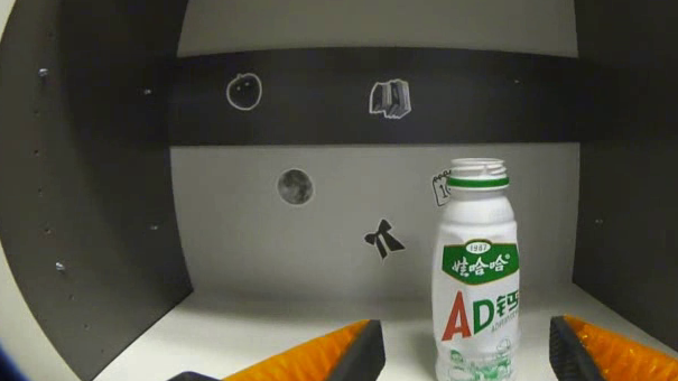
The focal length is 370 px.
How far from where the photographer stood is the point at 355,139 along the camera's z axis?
391 millimetres

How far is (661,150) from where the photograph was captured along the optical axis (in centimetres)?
21.2

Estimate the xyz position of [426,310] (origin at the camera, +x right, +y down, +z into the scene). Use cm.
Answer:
(9.3, 16.4, 39.7)

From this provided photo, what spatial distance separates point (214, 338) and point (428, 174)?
0.324 metres

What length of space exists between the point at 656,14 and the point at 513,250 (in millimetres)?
278

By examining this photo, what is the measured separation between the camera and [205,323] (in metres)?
0.386

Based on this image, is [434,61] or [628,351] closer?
[628,351]

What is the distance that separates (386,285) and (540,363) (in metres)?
0.210

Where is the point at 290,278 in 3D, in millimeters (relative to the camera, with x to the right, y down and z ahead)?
(-66, 123, 438)

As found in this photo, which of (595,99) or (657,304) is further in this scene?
(595,99)

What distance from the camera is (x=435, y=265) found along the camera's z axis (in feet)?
0.740

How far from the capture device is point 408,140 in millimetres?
383

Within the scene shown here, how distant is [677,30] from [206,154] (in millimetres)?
510

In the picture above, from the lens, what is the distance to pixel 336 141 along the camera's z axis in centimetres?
39.5

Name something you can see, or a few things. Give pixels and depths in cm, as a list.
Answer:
- bottle (476, 284): 20.4 cm

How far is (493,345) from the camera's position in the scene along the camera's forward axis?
0.696ft

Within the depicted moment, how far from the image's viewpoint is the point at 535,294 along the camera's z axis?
38.5cm

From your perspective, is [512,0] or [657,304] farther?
[512,0]
